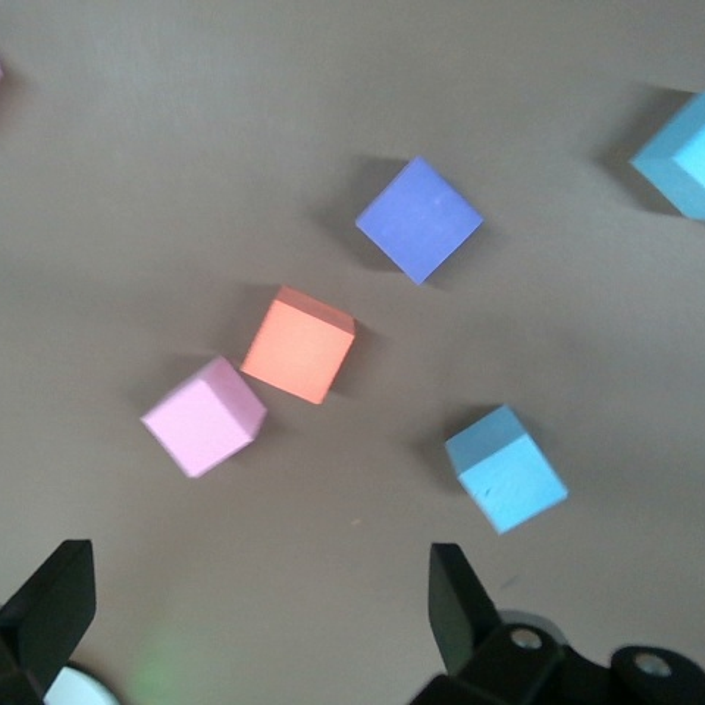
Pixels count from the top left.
Give me the in-plane correction for aiming the gripper at the purple cube at [417, 221]. 9.0 cm to the right, 13.4 cm up
What lateral correction lines the TCP up with the light blue block at [503, 469]? 16.2 cm to the right
Determine the left-right offset of the orange block at [300, 345] from the fingertips. 1.2 cm to the right
Hey, is the purple block at [209, 417] within 11 cm of your fingertips right now? (Y/N) N
To center the gripper's aim on the orange block at [300, 345], which vertical direction in the camera picture? Up
If the hand keeps moving straight where it points, how far until the fingertips are level with the purple cube at [417, 221]? Around 22.7 cm
fingertips to the light blue block at [503, 469], forward component along the gripper's pointing direction only? Around 25.2 cm
